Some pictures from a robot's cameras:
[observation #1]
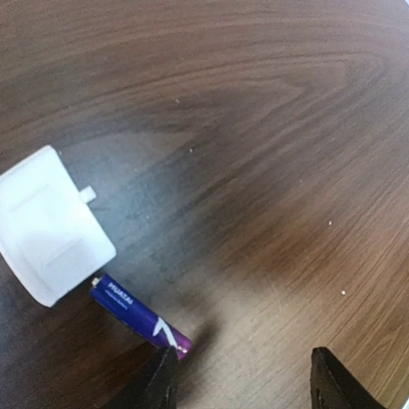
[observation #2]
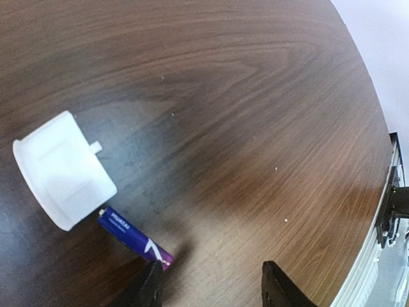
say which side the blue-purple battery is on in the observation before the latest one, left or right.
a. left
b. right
a

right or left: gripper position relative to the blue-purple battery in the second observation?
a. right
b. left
a

